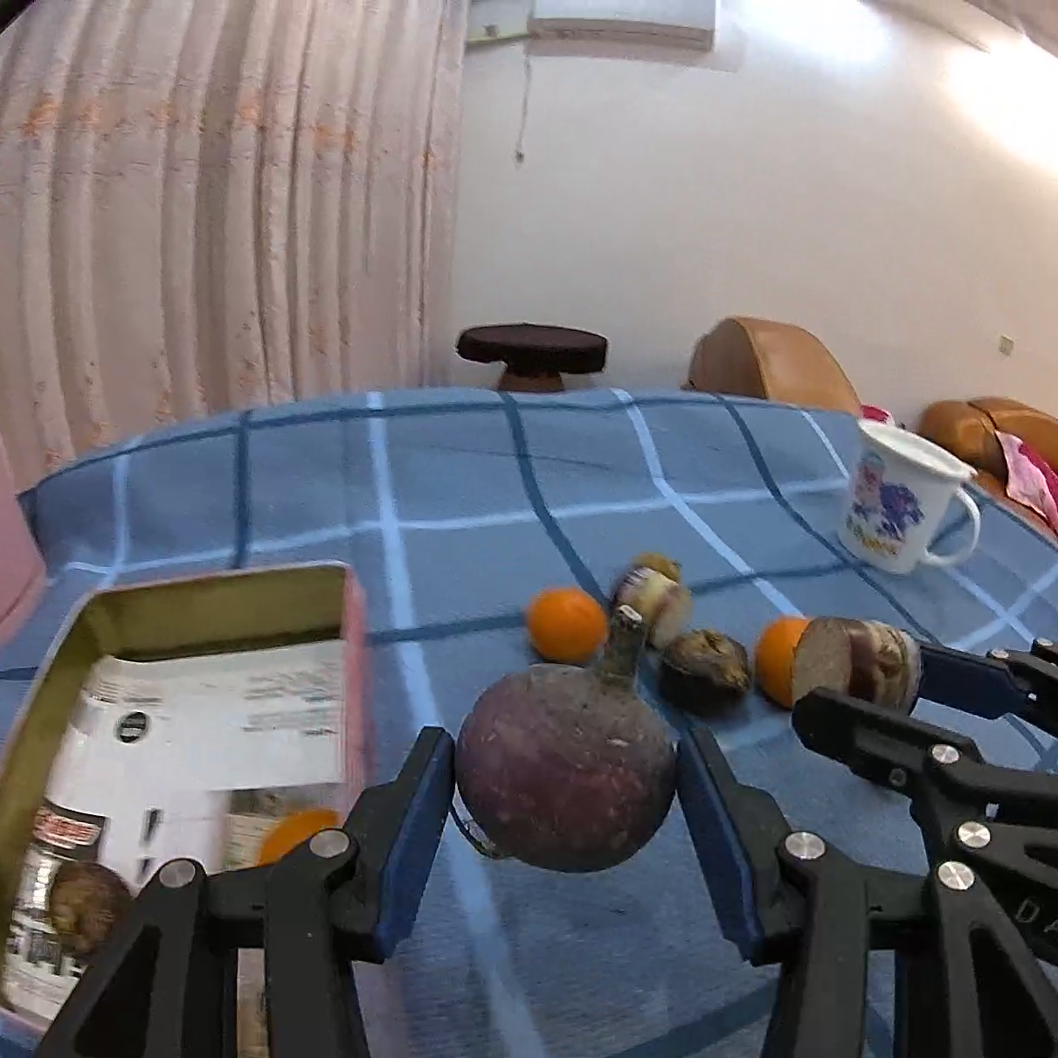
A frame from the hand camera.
> Do you think the small fruit at (777,645) or the white printed mug is closer to the camera?
Going with the small fruit.
> Would the purple round fruit at (563,766) make it through a 3 centimetres-wide passage?
No
> Where along the depth axis is the purple round fruit at (563,766), counting from the camera? Give it in centimeters.
It's roughly 10.1 centimetres from the lens.
